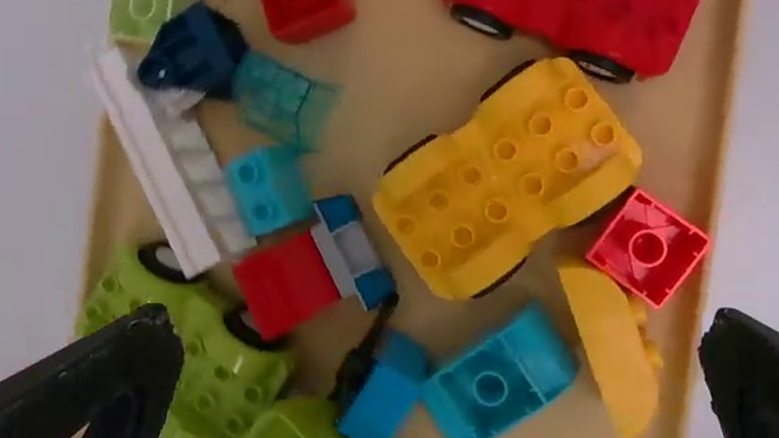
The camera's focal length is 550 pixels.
Input: For the tool to point directly at the yellow curved block at <623, 359>, does it move up or down in the camera picture?
Output: down
Input: Compute the distance from the fingertips to the yellow car at <543, 156>. Report lengths in centimeters. Number only.
Output: 11.7
Input: what sideways move puts the gripper in line with the yellow curved block at <623, 359> (centimeters)? Number only. Use signs: + is right.
Output: 6.4
Input: Would the hand remain short of the yellow curved block at <623, 359> following a 10 cm forward move along its axis? Yes or no?
Output: No.
